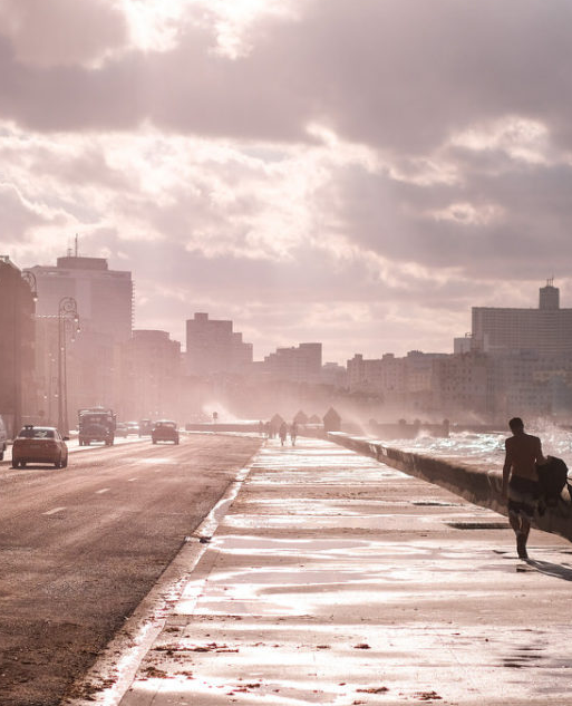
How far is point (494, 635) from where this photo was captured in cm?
1090

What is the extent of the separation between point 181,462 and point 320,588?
139 ft

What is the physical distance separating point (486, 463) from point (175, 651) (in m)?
21.7

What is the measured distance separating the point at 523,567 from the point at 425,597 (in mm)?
2989

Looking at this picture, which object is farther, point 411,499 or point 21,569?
point 411,499

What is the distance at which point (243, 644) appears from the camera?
10.6 metres

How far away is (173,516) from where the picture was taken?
1017 inches

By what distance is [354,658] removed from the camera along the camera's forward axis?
32.3 ft

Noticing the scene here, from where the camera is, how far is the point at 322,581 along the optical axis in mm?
14746

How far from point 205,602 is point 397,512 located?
1310cm

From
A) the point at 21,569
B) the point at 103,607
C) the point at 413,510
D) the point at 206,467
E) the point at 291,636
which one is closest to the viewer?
the point at 291,636

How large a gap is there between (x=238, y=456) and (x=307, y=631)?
5610cm

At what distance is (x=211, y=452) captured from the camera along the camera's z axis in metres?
74.8

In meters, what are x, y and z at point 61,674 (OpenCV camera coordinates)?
(-1.62, 2.32, 9.66)

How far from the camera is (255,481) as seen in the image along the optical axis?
1581 inches

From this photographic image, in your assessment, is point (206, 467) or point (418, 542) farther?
point (206, 467)

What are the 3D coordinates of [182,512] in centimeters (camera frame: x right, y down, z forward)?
(-210, 323, 2700)

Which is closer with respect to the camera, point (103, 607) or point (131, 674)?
point (131, 674)

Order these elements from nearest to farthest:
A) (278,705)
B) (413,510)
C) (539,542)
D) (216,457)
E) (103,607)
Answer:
1. (278,705)
2. (103,607)
3. (539,542)
4. (413,510)
5. (216,457)

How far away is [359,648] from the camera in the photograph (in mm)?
10304

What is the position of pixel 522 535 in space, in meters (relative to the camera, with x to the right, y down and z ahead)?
(2.98, 2.31, 16.94)

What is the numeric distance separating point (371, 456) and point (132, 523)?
4017cm

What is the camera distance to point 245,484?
38.1m
